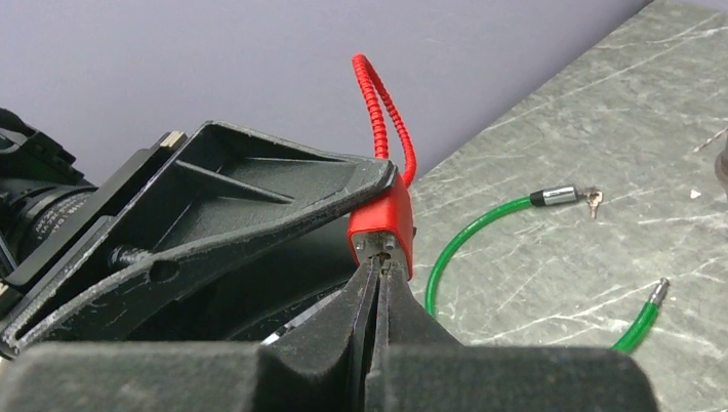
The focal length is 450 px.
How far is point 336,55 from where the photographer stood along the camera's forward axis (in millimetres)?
638

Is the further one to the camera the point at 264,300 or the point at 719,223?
the point at 719,223

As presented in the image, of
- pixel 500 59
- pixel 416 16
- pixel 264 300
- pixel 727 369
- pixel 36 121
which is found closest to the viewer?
pixel 264 300

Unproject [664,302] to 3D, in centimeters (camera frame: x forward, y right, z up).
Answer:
(43.5, 31.3, -10.1)

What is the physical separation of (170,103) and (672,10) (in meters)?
0.77

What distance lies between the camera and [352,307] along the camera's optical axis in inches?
3.92

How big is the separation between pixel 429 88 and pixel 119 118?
44.0 centimetres

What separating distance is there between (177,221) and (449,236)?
1.699 feet

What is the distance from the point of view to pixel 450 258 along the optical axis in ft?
2.04

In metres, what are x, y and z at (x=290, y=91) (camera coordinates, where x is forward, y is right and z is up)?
(0.645, -0.103, 0.162)

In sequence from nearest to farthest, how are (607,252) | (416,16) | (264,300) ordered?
1. (264,300)
2. (607,252)
3. (416,16)

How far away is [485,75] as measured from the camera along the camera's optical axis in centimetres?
73.2

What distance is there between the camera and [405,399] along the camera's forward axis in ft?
0.10

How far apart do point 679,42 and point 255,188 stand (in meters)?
0.73

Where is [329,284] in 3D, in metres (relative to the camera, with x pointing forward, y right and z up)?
(0.174, -0.013, -0.031)

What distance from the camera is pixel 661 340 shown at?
0.42 metres

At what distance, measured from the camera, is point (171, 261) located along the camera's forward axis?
5.73 inches

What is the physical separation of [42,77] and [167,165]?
1.629 feet

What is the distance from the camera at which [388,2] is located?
2.032 feet

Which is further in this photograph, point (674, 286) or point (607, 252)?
point (607, 252)

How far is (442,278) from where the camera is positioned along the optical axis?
608mm

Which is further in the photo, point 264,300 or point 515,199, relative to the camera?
point 515,199

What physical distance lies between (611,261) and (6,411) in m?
0.56
